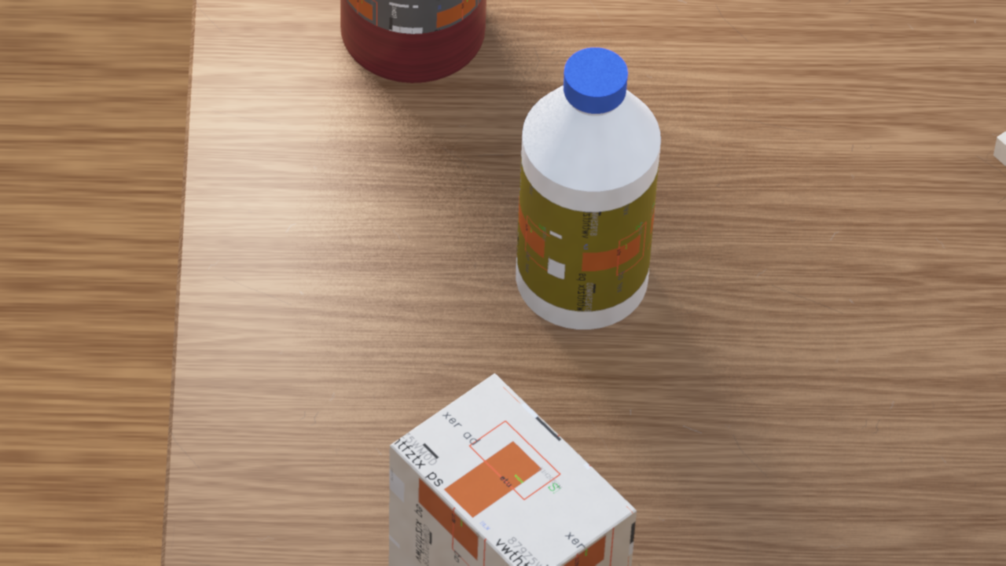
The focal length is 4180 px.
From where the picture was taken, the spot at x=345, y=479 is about 6.6 feet away.
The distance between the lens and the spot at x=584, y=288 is 6.7 feet.
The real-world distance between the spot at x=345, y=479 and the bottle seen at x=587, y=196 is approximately 0.6 feet.
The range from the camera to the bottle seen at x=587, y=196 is 6.5 feet.
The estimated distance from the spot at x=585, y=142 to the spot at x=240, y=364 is 0.7 feet.
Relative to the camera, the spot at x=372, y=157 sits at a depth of 7.0 feet.
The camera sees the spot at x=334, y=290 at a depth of 6.8 feet.
